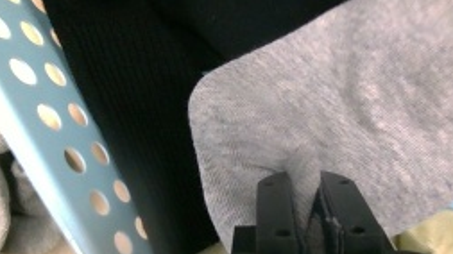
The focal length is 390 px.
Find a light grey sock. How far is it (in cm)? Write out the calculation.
Position in the image: (384, 99)
Edges: (319, 19), (423, 217)
Size in pixels = √((423 − 319)² + (217 − 19)²) = 224 px
Real size ≈ 8.7 cm
Distance = focal length × real size / size in pixels = 390 × 8.7 / 224 = 15.1 cm
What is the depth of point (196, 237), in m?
0.158
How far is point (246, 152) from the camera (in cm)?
13.9
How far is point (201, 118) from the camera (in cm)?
14.4
